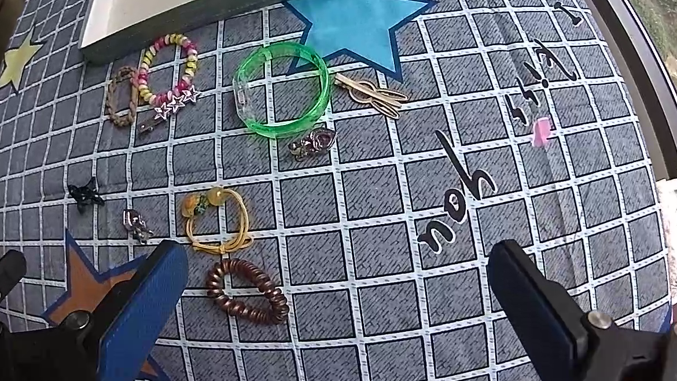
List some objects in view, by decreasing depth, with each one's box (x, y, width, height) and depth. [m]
- brown braided bracelet: [105, 66, 34, 61]; 0.290 m
- colorful beaded bracelet: [135, 34, 62, 73]; 0.280 m
- green plastic bracelet: [233, 42, 98, 96]; 0.273 m
- gold hair clip: [334, 73, 76, 47]; 0.255 m
- black star claw clip: [67, 177, 37, 37]; 0.255 m
- brown braided bracelet: [205, 259, 84, 65]; 0.201 m

